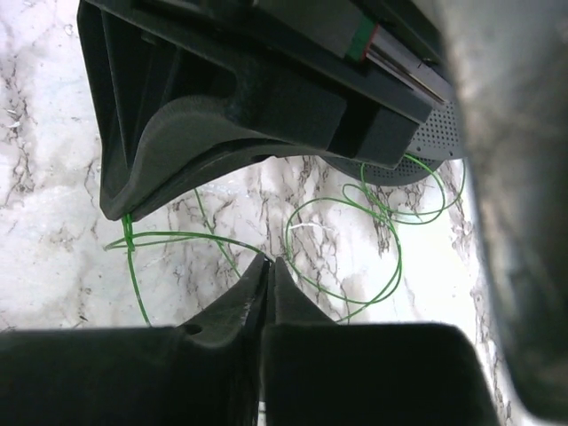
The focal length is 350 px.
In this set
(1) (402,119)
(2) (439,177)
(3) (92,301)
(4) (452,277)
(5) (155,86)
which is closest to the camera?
(1) (402,119)

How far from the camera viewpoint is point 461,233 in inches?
13.08

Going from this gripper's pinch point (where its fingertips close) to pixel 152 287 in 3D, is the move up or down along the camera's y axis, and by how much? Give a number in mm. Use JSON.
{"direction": "down", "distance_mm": 29}

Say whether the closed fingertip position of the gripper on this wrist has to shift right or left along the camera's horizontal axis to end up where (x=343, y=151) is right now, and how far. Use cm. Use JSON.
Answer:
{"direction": "right", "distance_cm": 1.8}

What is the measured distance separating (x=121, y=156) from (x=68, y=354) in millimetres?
108

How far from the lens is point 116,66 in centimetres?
10.2

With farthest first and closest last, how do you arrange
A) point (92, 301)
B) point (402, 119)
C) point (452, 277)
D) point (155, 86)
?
point (452, 277)
point (92, 301)
point (155, 86)
point (402, 119)

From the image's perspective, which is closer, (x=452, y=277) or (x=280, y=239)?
(x=280, y=239)

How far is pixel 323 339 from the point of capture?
0.107 ft

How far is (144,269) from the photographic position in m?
0.231

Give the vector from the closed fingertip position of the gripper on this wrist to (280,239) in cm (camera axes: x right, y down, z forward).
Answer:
(0.1, -0.1, 12.0)

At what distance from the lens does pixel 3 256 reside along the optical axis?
0.207 metres

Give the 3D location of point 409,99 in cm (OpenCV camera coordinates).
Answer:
(2.6, -2.4, 7.3)

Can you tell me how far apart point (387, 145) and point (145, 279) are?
201 millimetres

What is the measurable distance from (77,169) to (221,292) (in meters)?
0.128

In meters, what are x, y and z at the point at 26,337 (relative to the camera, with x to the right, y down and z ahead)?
(-0.025, 0.012, 0.033)

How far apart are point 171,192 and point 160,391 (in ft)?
0.323

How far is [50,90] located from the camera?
0.237 meters

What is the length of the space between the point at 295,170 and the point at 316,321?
8.57 inches

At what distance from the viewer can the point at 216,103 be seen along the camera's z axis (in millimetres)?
58

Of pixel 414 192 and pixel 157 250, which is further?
pixel 414 192

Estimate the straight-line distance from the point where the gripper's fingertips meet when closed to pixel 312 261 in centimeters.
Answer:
12.8

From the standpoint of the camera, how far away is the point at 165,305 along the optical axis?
23.1 centimetres

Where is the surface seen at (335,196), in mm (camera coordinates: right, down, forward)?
(41, -16, 294)

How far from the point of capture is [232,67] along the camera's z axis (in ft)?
0.174

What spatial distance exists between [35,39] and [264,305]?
0.271 meters
